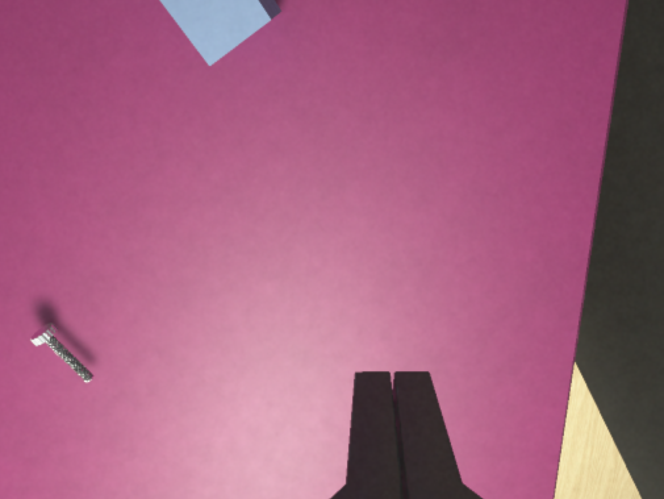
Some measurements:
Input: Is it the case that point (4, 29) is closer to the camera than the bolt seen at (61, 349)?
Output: yes
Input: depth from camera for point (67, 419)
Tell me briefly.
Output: Close to 35.7 cm.
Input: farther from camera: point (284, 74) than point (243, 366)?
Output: no
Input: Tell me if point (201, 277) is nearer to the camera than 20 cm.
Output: no
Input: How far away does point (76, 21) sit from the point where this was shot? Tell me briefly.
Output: Around 22.8 cm.
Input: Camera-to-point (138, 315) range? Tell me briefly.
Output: It's about 30.8 cm away.
